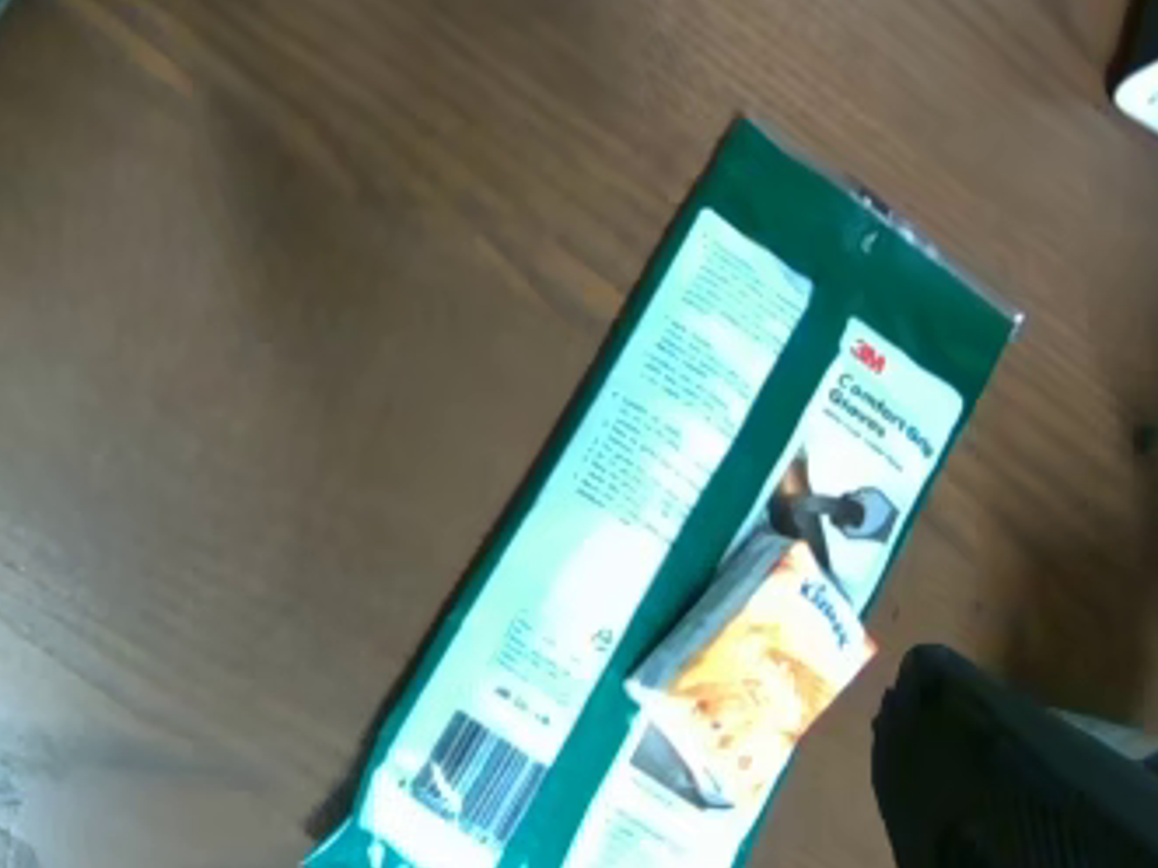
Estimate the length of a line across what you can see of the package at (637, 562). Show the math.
Real span ~ 12.1 cm
Endpoints: (520, 495), (842, 679)
Span in the image = sqrt((842 - 520)**2 + (679 - 495)**2) = 371 px
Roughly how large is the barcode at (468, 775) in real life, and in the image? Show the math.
Real span ~ 3.7 cm
Endpoints: (430, 752), (525, 811)
Span in the image = sqrt((525 - 430)**2 + (811 - 752)**2) = 112 px
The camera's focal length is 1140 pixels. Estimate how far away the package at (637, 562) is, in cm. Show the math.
Depth = focal length * real span / span in the image = 1140 * 12.1 / 371 = 37.2 cm
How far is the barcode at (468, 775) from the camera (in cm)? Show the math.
Depth = focal length * real span / span in the image = 1140 * 3.7 / 112 = 37.7 cm
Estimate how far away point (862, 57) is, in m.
0.45
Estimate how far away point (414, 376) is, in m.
0.39
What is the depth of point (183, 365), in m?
0.36
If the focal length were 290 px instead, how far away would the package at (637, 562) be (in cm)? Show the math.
Depth = focal length * real span / span in the image = 290 * 12.1 / 371 = 9.5 cm
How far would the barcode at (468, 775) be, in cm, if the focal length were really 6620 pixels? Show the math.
Depth = focal length * real span / span in the image = 6620 * 3.7 / 112 = 218.7 cm
